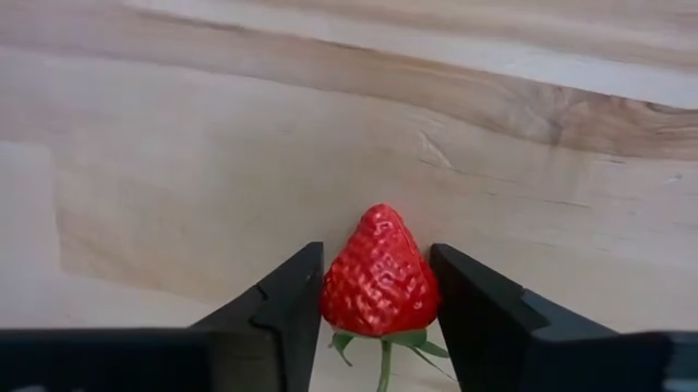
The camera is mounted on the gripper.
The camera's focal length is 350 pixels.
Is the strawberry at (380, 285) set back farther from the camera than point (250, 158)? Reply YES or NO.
NO
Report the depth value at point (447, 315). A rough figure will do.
4 in
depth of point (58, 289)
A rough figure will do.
5 in
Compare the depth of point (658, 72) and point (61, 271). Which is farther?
point (61, 271)
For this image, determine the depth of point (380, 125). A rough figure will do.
4 in
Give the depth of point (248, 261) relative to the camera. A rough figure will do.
5 in
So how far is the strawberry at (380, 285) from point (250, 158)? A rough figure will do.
2 in
